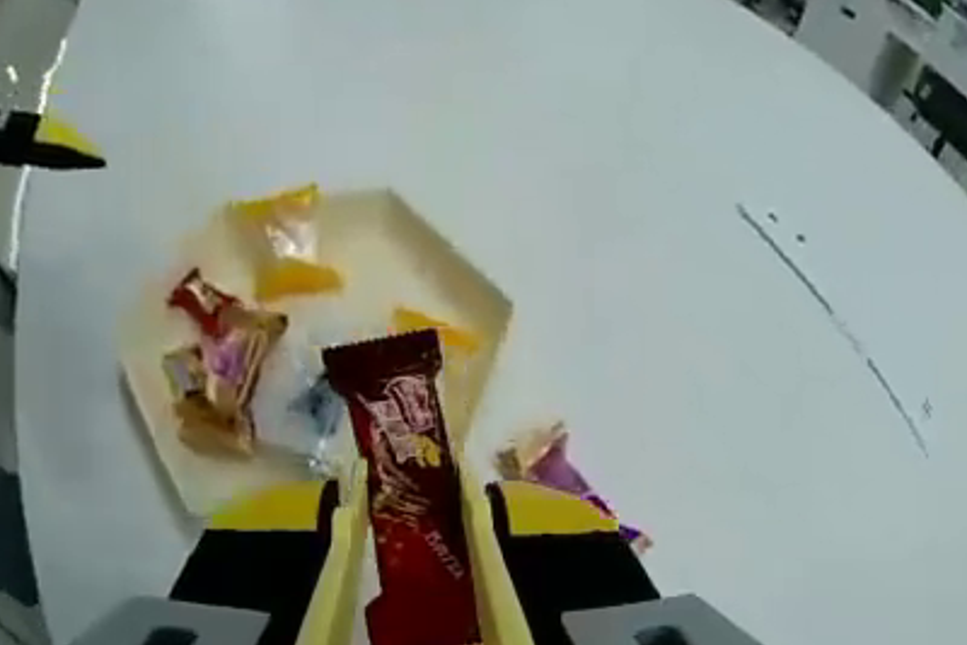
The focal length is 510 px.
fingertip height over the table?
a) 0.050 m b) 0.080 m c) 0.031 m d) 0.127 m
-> d)
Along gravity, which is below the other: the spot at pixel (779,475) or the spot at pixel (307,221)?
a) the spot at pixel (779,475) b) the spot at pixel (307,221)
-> a)
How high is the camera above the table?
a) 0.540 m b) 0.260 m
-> b)
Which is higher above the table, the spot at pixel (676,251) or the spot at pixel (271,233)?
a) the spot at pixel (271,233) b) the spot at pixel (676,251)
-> a)
